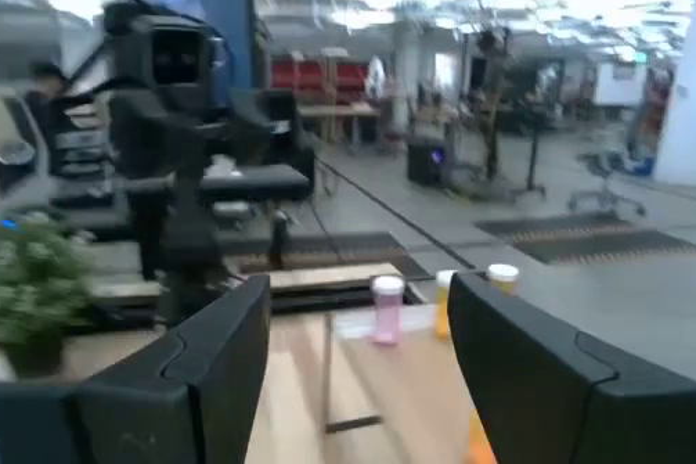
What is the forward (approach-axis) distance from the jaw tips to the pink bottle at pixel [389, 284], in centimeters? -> 26.9 centimeters
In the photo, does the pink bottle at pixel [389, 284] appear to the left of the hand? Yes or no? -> No
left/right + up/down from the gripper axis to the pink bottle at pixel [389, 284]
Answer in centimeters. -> 5.3 centimeters to the right / 14.8 centimeters down
